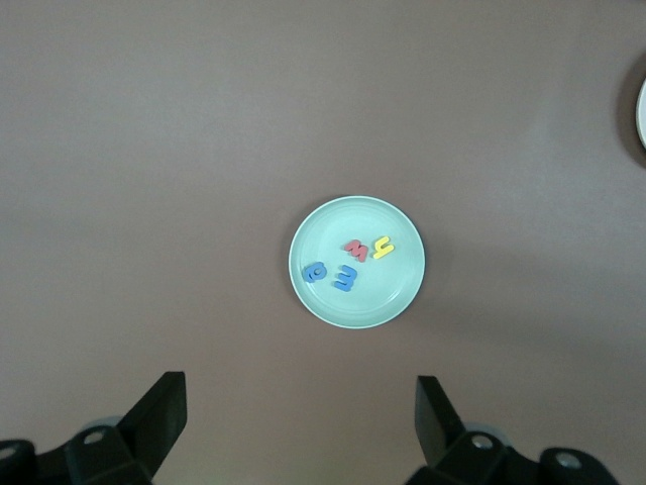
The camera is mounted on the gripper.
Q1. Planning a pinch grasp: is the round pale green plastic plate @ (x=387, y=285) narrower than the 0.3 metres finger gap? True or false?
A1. True

